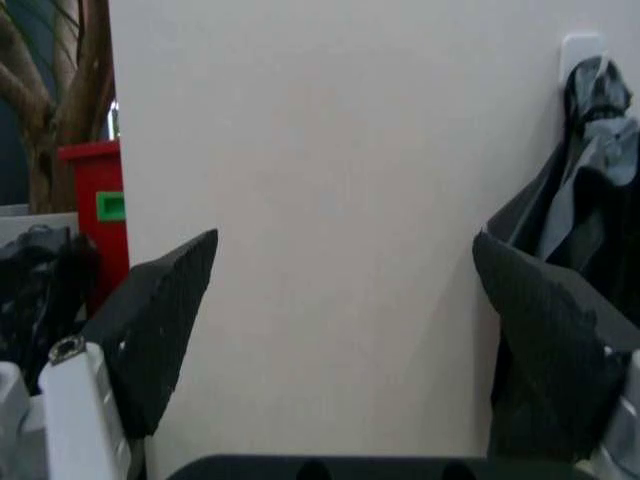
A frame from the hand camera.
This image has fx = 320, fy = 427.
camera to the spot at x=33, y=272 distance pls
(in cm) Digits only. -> 41.6
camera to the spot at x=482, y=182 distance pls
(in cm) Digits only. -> 42.3
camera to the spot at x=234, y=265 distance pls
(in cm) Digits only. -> 43.1
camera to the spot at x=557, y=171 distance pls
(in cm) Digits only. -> 38.4
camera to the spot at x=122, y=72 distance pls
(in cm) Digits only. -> 40.6
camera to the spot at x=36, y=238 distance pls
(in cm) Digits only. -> 42.5
